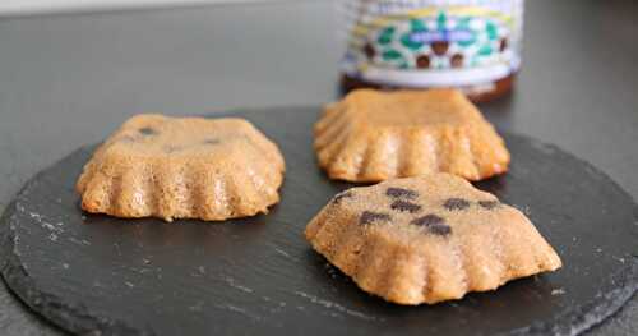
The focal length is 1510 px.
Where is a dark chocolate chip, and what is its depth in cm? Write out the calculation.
Location: (433, 224)
Edge pixels: (412, 220), (451, 230)
Span in pixels = sqrt((451 - 412)^2 + (230 - 220)^2) = 40 px
True span: about 1.2 cm
Depth = focal length * true span / span in pixels = 1510 * 1.2 / 40 = 45.3 cm
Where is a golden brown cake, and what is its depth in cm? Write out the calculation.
Location: (428, 240)
Edge pixels: (308, 230), (555, 253)
Span in pixels = sqrt((555 - 308)^2 + (253 - 230)^2) = 248 px
True span: about 7.6 cm
Depth = focal length * true span / span in pixels = 1510 * 7.6 / 248 = 46.3 cm
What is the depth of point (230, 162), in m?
0.516
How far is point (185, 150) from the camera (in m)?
0.524
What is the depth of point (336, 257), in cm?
47.5
